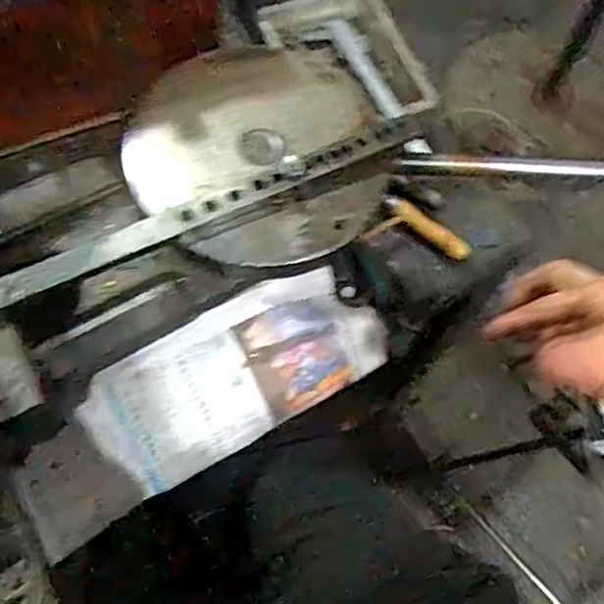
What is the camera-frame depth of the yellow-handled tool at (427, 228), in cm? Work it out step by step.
Opposite edges: (385, 197), (468, 257)
Real size across the line of sight ~ 9.4 cm
Apparent size = sqrt((468 - 385)**2 + (257 - 197)**2) = 102 px
Focal length ~ 640 px
Distance = focal length * real size / apparent size = 640 * 9.4 / 102 = 59.0 cm
